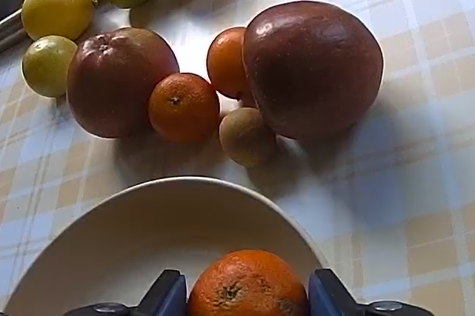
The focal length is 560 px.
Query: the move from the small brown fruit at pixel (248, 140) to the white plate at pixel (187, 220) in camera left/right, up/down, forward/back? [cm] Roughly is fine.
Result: Left 3 cm, down 4 cm, back 0 cm
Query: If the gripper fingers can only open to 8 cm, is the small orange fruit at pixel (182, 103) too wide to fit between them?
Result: No
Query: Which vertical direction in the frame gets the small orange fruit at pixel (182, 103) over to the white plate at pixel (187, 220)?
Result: Down
